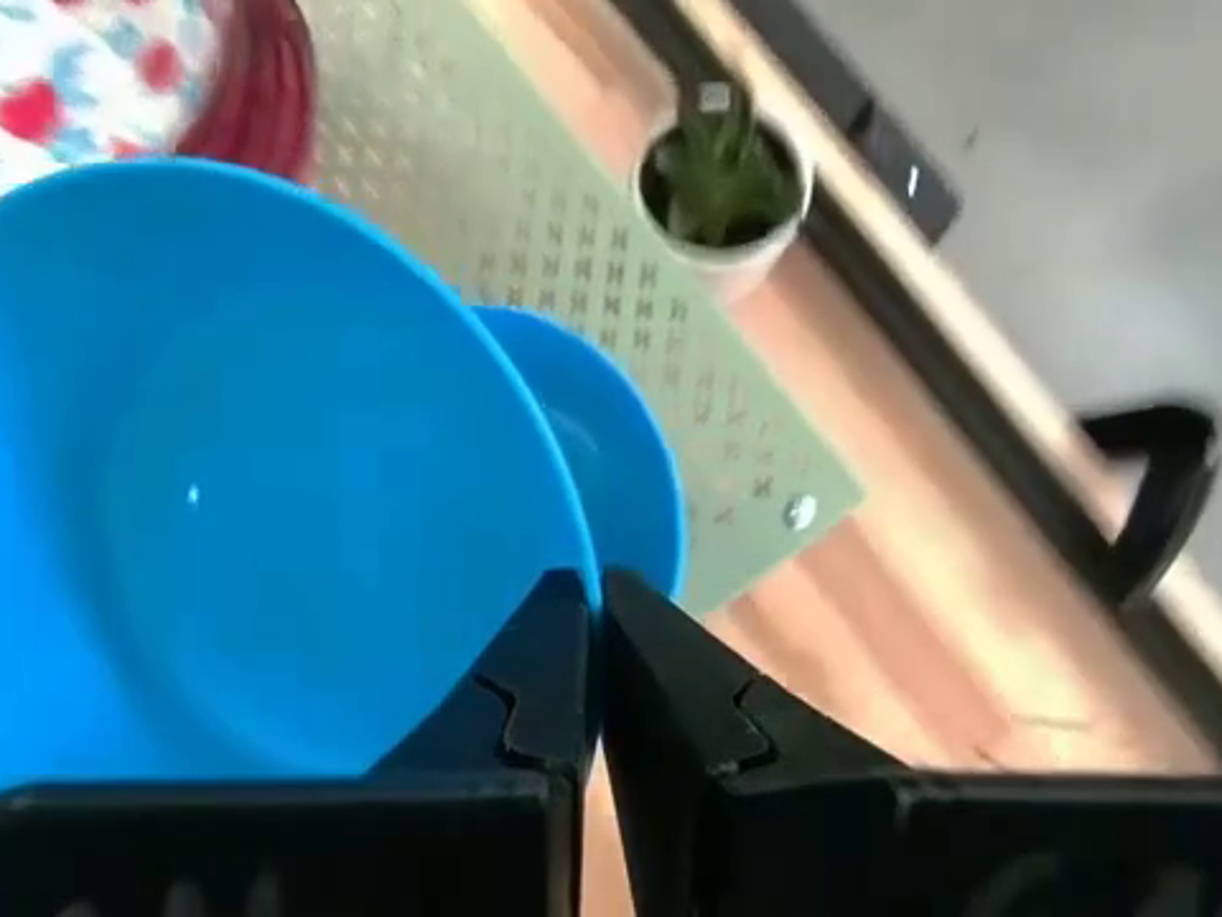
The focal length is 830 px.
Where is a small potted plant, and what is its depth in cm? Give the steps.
Position in the image: (724, 169)
Endpoints: (664, 125), (786, 248)
Apparent size = √((786 − 664)² + (248 − 125)²) = 173 px
Real size ≈ 7.3 cm
Distance = focal length × real size / apparent size = 830 × 7.3 / 173 = 35.0 cm
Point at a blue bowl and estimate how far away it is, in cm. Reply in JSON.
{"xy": [204, 508], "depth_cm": 15.0}
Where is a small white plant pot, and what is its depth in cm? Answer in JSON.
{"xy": [737, 266], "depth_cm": 35.2}
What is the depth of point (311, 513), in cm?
14.5
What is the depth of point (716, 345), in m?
0.281
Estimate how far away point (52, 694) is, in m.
0.143
